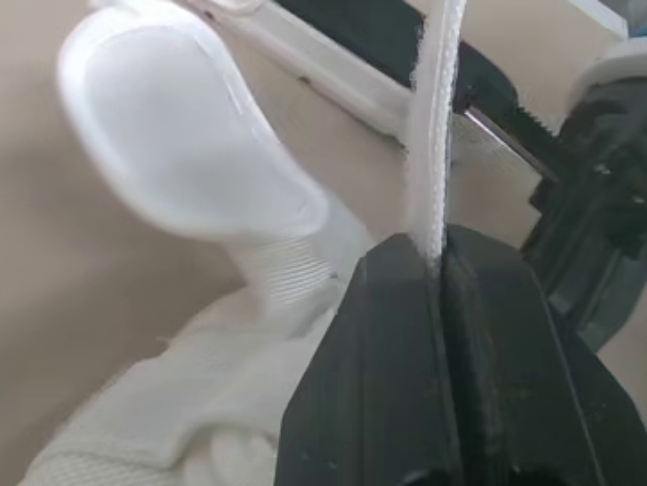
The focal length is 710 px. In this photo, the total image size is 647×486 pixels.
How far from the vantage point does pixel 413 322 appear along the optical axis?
68mm

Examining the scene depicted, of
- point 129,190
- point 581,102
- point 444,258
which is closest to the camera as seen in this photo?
point 444,258

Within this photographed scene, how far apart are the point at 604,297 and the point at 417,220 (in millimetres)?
125

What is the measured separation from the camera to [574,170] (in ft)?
0.690

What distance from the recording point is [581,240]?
0.635 feet

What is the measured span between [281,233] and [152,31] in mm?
60

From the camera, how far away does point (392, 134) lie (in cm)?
29.4

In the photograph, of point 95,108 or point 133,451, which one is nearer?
point 133,451

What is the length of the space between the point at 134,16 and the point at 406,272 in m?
0.121

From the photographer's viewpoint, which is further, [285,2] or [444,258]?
[285,2]

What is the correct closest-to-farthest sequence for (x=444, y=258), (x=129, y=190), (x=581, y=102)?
(x=444, y=258), (x=129, y=190), (x=581, y=102)

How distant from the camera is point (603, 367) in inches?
2.57

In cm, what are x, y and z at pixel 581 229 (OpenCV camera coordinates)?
(7.3, -0.4, 19.5)

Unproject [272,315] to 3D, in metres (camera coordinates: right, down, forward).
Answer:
(-0.010, 0.015, 0.152)

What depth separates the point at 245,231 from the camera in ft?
0.495

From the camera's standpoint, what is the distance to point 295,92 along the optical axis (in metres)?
0.292

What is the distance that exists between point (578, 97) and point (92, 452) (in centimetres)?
19.4

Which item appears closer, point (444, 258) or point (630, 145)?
point (444, 258)

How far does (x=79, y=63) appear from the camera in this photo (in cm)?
15.4

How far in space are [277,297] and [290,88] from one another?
15.7 cm

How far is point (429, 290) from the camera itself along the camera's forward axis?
0.074 meters

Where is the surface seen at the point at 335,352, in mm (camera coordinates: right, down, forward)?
(1, 11, 68)

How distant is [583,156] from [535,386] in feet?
0.536
